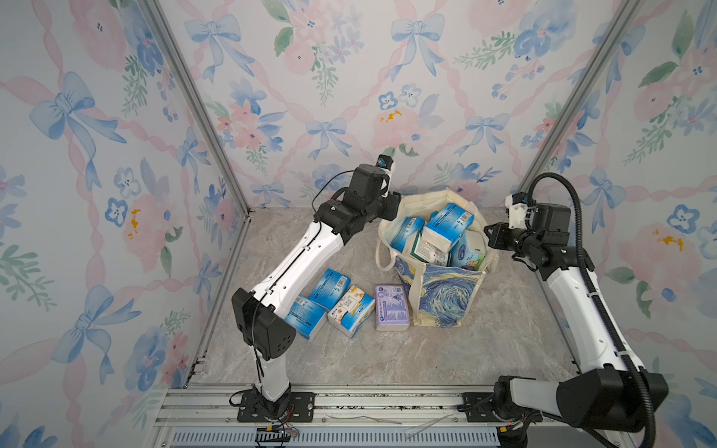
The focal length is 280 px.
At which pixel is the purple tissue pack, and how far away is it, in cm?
(391, 296), 91.1 cm
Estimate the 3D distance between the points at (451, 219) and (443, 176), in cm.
40.4
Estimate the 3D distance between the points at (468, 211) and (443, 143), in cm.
34.0
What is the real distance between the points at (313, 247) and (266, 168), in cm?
74.3
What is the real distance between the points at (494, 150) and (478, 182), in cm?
15.4
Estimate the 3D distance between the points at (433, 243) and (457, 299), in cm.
17.8
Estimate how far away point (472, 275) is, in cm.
70.2
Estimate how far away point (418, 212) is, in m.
0.941
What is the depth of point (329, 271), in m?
0.957
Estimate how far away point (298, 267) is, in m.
0.488
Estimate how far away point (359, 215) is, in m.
0.540
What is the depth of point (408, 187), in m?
1.189
